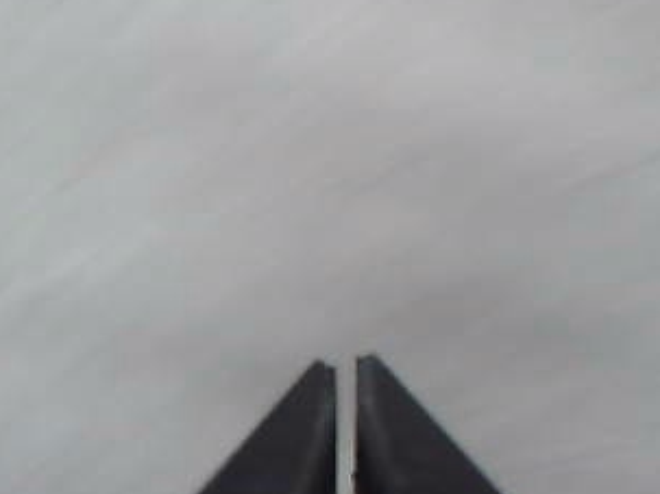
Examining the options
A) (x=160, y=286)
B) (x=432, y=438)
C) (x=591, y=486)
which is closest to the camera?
(x=432, y=438)

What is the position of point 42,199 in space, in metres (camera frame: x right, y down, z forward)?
(-0.101, -0.017, 0.347)

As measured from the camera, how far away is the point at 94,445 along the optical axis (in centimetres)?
31.5

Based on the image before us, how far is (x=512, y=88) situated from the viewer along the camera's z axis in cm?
37.2

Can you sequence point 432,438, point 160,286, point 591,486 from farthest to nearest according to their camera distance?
point 160,286, point 591,486, point 432,438

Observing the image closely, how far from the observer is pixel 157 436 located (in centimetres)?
31.7

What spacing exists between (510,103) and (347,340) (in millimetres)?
113

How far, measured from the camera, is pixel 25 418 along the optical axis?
31.8cm

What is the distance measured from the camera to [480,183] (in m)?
0.355

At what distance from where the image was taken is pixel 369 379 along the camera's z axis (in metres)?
0.121

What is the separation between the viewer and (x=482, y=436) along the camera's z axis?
0.320 meters

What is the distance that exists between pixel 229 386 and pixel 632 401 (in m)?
0.131

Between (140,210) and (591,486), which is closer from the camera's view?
(591,486)

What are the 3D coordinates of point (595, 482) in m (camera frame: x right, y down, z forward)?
(0.083, 0.073, 0.315)

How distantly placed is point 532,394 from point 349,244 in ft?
0.259

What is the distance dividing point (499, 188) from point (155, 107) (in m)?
0.130

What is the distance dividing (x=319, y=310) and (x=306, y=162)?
57 millimetres

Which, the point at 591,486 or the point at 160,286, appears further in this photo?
the point at 160,286

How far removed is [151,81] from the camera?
36.8 centimetres

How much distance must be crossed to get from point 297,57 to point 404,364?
12.6 centimetres

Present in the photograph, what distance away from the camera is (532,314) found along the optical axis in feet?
1.104

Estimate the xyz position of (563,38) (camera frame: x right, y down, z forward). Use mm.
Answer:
(92, -82, 382)

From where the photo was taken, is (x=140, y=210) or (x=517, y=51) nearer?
(x=140, y=210)
